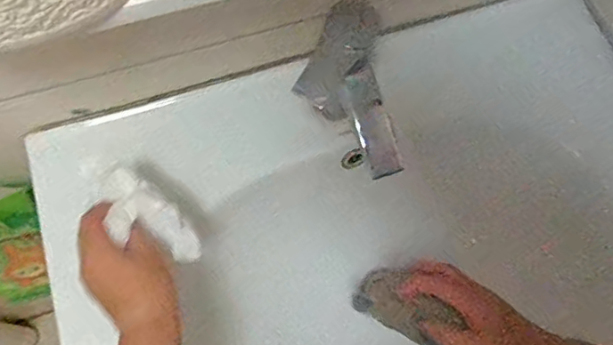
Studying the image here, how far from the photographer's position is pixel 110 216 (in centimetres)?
45.8

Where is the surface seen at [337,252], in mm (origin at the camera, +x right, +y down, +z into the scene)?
(39, 103, 689)

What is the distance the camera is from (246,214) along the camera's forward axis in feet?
2.213

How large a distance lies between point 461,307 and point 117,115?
1.379ft

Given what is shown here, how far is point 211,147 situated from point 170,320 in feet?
0.900

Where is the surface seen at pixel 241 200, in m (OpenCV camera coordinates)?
(-0.081, 0.035, 0.672)

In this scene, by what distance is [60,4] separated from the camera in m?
0.273

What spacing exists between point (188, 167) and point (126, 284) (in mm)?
242

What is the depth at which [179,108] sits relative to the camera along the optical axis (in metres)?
0.633

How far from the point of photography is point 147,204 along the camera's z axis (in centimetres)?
47.4

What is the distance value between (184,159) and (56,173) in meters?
0.141

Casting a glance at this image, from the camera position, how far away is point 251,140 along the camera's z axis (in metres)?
0.658

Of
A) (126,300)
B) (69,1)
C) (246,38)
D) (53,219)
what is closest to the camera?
(69,1)

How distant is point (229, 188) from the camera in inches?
26.18

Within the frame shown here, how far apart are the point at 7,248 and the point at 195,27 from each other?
1.286ft

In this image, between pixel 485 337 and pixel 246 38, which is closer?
pixel 485 337

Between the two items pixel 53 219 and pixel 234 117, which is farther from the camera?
pixel 234 117

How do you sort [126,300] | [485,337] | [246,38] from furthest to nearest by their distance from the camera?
[246,38]
[485,337]
[126,300]

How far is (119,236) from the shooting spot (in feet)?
1.472

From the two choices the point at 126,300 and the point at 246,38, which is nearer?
the point at 126,300

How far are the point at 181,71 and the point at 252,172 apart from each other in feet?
0.485

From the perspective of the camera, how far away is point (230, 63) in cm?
63.3

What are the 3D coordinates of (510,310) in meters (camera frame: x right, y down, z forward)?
(0.183, 0.124, 0.482)
